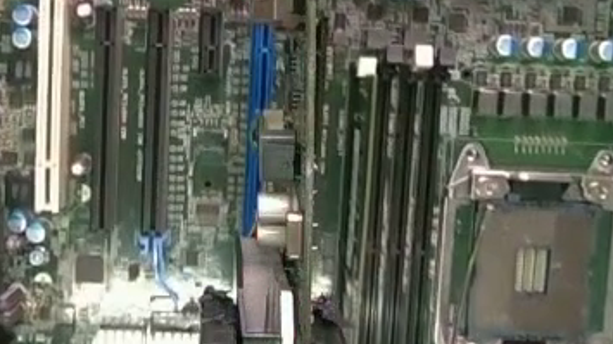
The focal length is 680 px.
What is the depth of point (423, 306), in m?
0.280
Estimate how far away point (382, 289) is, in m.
0.279
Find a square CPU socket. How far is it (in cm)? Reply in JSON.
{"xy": [536, 249], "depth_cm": 27.9}
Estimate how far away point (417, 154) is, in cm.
27.6
